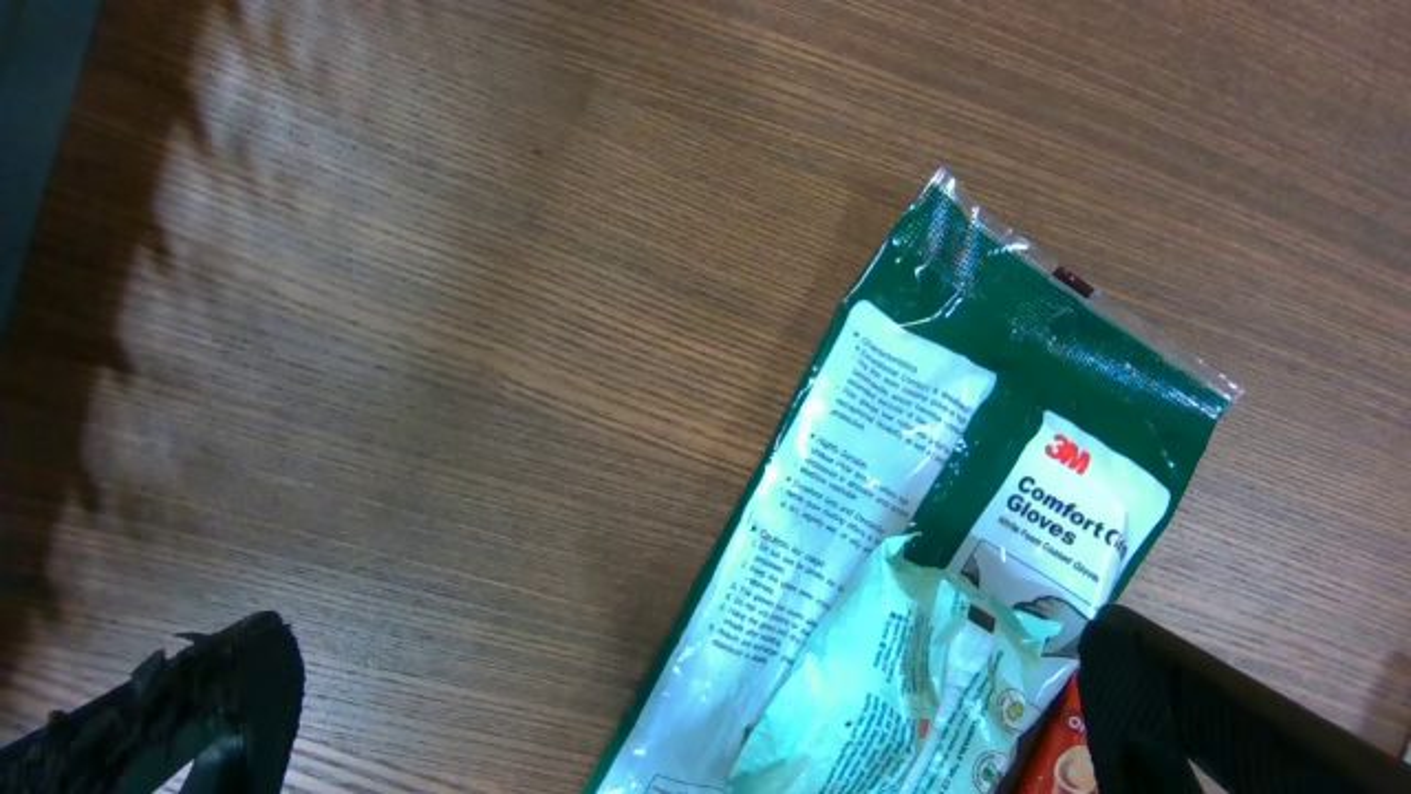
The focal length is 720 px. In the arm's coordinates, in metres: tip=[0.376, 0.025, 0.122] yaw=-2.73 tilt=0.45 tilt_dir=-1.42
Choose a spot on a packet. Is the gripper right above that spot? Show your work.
Packet: at (993, 409)
Spot straight below the gripper: (652, 493)
Error right in the picture ≈ 0.108 m
Error up in the picture ≈ 0.028 m
Picture right, in the arm's axes = (cos(yaw), sin(yaw)) = (cos(-2.73), sin(-2.73)) = (-0.916, -0.400)
Picture up, in the arm's axes = (-sin(yaw), cos(yaw)) = (0.400, -0.916)
Move = error right × picture right + error up × picture up = 0.108 × (-0.916, -0.400) + 0.028 × (0.400, -0.916) = (-0.088, -0.069) m
Target = tip + move = (0.376, 0.025) + (-0.088, -0.069) = (0.288, -0.044) m
Length of the move = √((-0.088)² + (-0.069)²) = 0.112 m
Lined up (within 0.02 m)? 0.112 ≥ 0.02, so no
